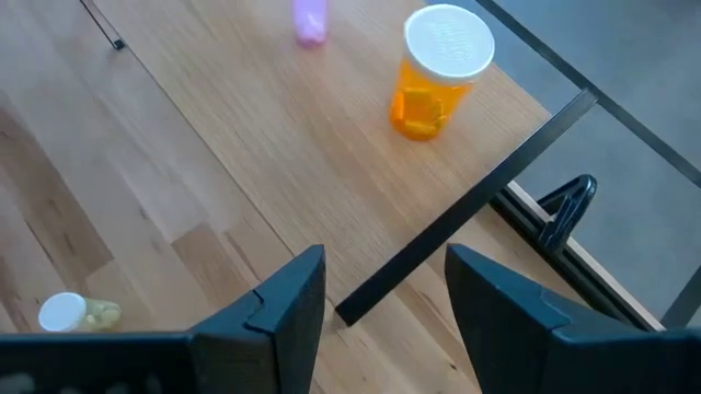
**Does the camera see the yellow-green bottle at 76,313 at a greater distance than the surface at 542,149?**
Yes

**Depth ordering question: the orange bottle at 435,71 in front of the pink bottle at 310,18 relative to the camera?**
Yes

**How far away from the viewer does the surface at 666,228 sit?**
135.2 centimeters or so.

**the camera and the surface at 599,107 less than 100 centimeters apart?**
No

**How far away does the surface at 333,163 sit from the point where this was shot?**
Roughly 21.6 centimeters.

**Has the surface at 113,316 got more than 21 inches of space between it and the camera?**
No

